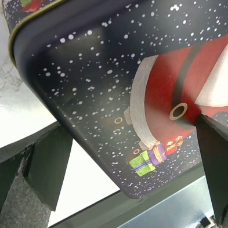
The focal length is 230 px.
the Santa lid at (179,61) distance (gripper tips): 6cm.
